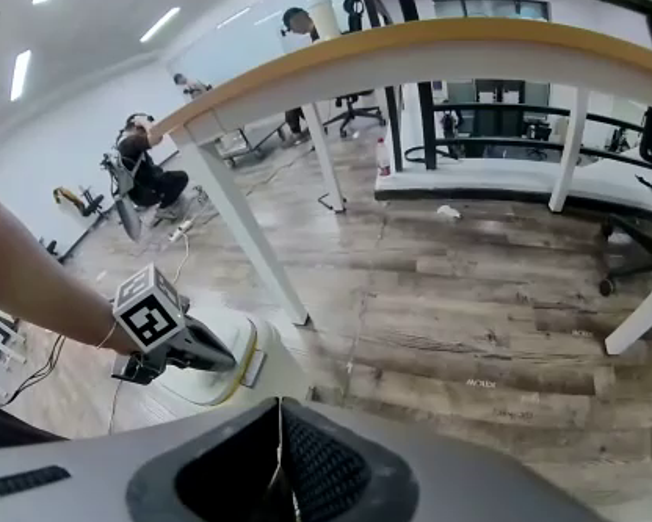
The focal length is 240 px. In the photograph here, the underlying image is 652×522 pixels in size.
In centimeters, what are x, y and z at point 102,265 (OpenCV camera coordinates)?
(-250.8, -0.3, 197.3)

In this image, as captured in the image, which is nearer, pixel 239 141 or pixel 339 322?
pixel 339 322

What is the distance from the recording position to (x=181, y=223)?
1.910 metres

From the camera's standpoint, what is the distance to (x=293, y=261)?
114.3 centimetres

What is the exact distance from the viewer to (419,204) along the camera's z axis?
3.973 ft

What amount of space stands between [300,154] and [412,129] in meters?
1.020

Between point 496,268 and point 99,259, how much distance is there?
3.682 metres

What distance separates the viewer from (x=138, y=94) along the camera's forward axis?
12.868 ft

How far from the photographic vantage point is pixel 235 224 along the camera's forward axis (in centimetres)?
53.9

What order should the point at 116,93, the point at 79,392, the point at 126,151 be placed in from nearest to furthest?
the point at 79,392, the point at 126,151, the point at 116,93

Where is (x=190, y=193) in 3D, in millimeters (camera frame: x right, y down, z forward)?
(-1543, -822, 2435)

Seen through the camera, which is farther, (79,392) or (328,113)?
(328,113)

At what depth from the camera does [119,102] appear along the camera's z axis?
358.3cm

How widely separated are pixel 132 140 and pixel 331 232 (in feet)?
6.133

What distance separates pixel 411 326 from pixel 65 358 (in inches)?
93.26

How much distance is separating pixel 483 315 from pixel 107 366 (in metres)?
1.844

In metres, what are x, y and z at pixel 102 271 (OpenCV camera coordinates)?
(-2.352, 0.066, 1.845)

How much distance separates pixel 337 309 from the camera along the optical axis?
0.890 m

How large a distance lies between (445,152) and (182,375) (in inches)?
62.76

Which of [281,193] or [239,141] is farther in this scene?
[239,141]

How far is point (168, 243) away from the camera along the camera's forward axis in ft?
5.629

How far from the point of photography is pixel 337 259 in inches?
42.46

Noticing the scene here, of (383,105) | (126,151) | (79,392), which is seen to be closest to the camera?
(79,392)
